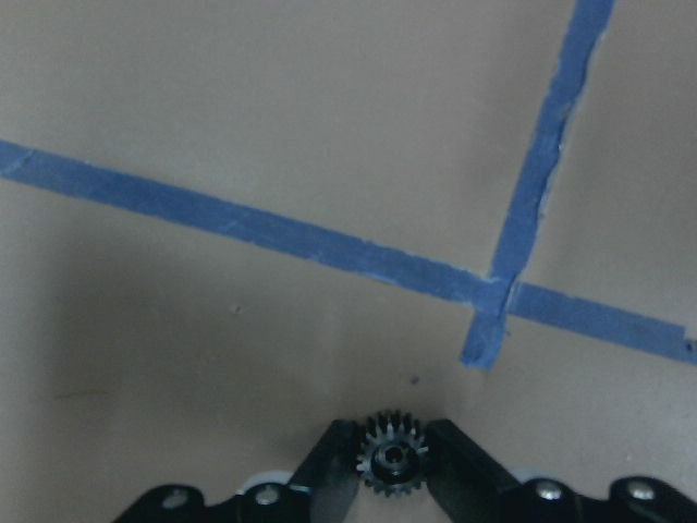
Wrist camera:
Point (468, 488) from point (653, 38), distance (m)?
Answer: 0.125 m
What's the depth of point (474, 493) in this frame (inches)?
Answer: 4.4 in
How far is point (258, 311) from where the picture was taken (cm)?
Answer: 14.5 cm
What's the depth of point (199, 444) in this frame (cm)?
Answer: 15.1 cm
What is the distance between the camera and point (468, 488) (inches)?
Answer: 4.5 in
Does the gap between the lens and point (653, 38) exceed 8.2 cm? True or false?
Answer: true
